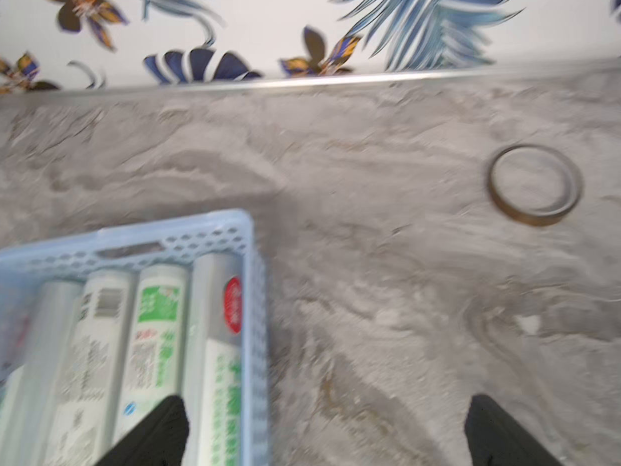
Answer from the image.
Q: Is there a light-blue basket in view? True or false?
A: true
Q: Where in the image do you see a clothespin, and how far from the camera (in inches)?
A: I can't answer that: there isn't a clothespin in the photo.
